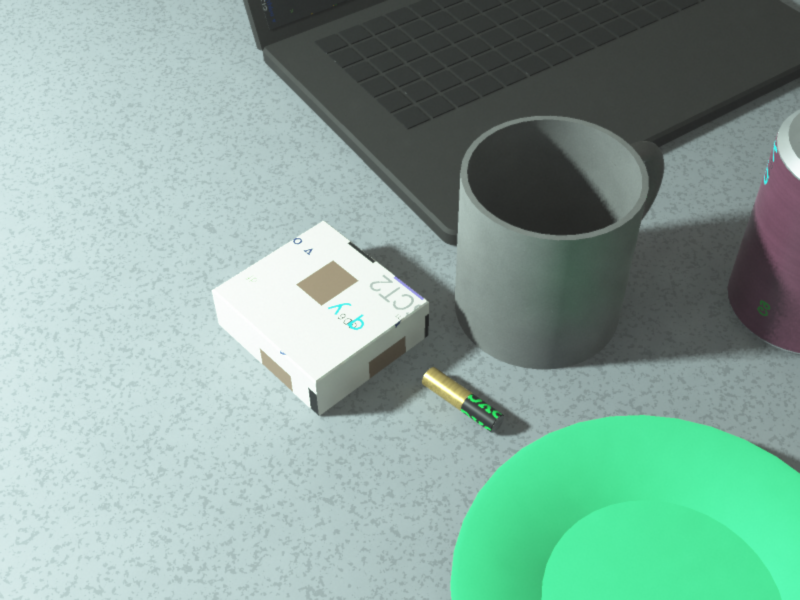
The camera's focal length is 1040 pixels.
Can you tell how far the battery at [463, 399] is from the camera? 50.3 centimeters.
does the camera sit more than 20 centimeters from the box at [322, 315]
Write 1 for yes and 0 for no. 1
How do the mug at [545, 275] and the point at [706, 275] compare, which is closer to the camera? The mug at [545, 275].
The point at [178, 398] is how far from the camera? 51.7 centimeters.
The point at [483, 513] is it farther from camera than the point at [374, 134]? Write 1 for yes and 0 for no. 0
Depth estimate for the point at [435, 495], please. 47.9 centimeters.
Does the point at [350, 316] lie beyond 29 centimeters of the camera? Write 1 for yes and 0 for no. 1
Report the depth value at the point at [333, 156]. 63.8 centimeters.
